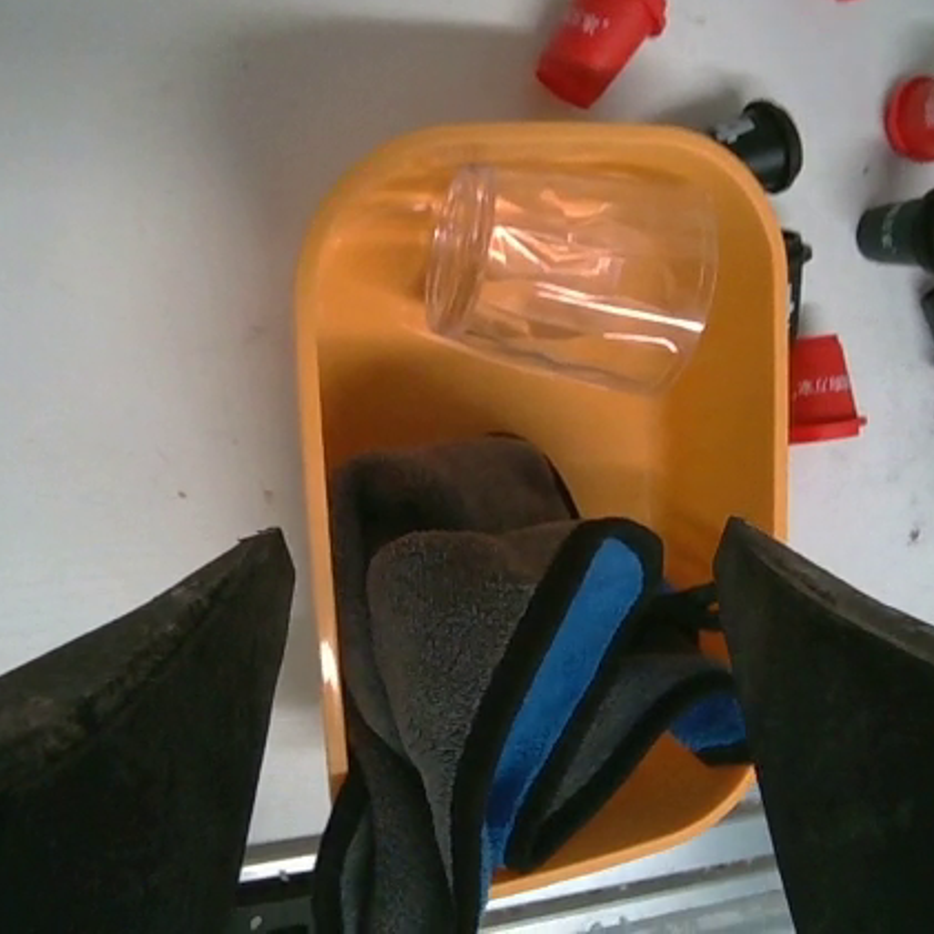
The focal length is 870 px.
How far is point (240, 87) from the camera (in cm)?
28.2
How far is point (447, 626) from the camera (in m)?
0.23
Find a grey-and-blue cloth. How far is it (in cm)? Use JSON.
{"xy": [520, 655], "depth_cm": 21.6}
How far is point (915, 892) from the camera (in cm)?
7.0
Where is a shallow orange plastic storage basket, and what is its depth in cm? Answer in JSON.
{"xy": [688, 458], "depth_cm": 33.8}
